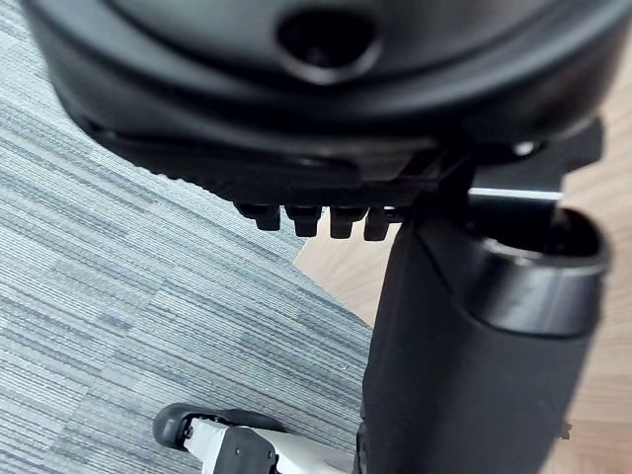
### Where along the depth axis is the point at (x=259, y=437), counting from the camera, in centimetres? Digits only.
26.4

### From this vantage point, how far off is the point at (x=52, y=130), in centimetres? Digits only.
49.8

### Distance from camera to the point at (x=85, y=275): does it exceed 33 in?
no

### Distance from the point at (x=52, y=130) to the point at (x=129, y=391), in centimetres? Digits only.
45.6

